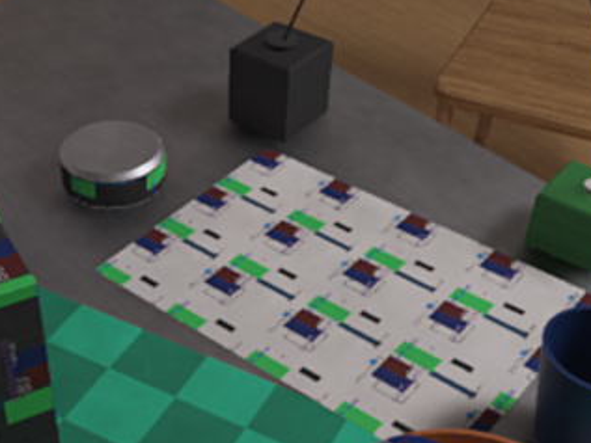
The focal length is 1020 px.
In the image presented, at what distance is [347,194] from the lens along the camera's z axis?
836 millimetres

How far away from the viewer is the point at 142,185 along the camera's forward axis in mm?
798

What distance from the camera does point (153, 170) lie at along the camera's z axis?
2.629 feet

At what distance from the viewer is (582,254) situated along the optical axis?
77.1cm

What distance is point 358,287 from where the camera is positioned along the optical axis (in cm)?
74.7

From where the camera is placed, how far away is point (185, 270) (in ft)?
2.463

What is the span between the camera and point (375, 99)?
955 millimetres

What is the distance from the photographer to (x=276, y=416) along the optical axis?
0.646 m
